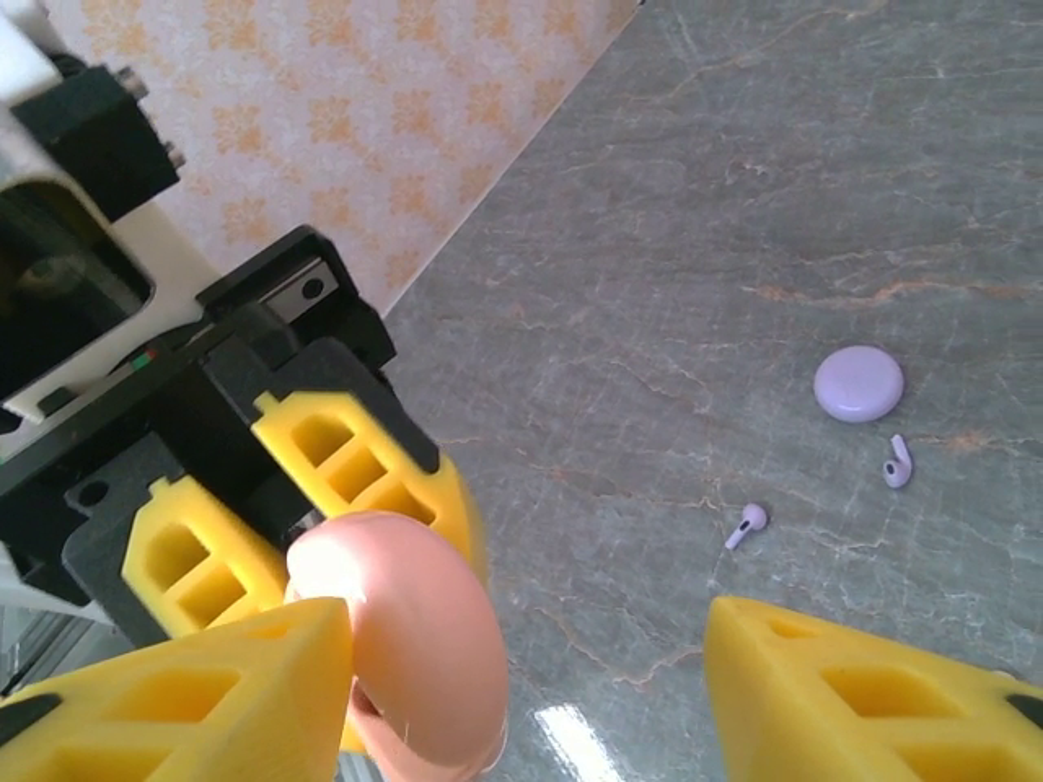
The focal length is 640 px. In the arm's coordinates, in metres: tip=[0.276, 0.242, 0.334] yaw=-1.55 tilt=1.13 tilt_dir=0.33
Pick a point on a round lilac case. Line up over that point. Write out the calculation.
Round lilac case: pixel (859, 385)
Where the gripper would land: (875, 747)
Error right in the image ≈ 0.047 m (measured in the arm's xy plane; from this camera angle, the point appears left of the landing spot)
Error up in the image ≈ 0.188 m
Image right, in the arm's axes = (cos(yaw), sin(yaw)) = (cos(-1.55), sin(-1.55)) = (0.021, -1.000)
Image up, in the arm's axes = (-sin(yaw), cos(yaw)) = (1.000, 0.021)
Move = error right · image right + error up · image up = 0.047 · (0.021, -1.000) + 0.188 · (1.000, 0.021) = (0.189, -0.043) m
Target = tip + move = (0.276, 0.242) + (0.189, -0.043) = (0.465, 0.199) m
Length of the move = √(0.189² + (-0.043)²) = 0.194 m
Lined up before moving (within 0.02 m)? 0.194 ≥ 0.02, so no
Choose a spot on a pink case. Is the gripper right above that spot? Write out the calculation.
Pink case: pixel (429, 660)
Where the gripper would land: (875, 747)
Error right in the image ≈ -0.017 m
Error up in the image ≈ -0.003 m
Image right, in the arm's axes = (cos(yaw), sin(yaw)) = (cos(-1.55), sin(-1.55)) = (0.021, -1.000)
Image up, in the arm's axes = (-sin(yaw), cos(yaw)) = (1.000, 0.021)
Move = error right · image right + error up · image up = -0.017 · (0.021, -1.000) + (-0.003) · (1.000, 0.021) = (-0.003, 0.017) m
Target = tip + move = (0.276, 0.242) + (-0.003, 0.017) = (0.273, 0.259) m
Length of the move = √((-0.003)² + 0.017²) = 0.017 m
Lined up (within 0.02 m)? 0.017 < 0.02, so yes
